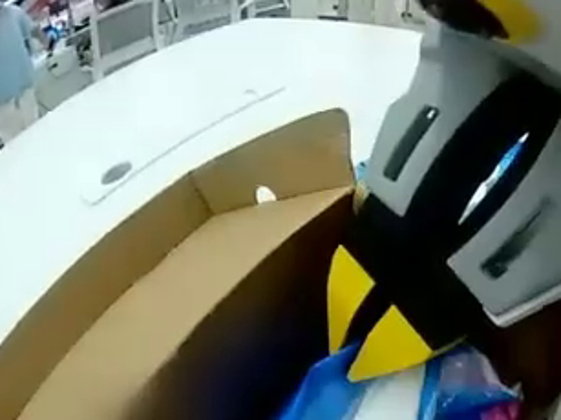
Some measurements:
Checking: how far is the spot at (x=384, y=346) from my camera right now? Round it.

5 inches

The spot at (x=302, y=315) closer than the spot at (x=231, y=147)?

Yes

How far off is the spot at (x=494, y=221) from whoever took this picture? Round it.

3 inches

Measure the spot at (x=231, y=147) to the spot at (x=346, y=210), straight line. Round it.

10 inches

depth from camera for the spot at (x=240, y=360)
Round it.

5 inches

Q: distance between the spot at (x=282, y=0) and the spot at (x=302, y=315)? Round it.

147 inches

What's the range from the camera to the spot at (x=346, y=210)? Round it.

7 inches

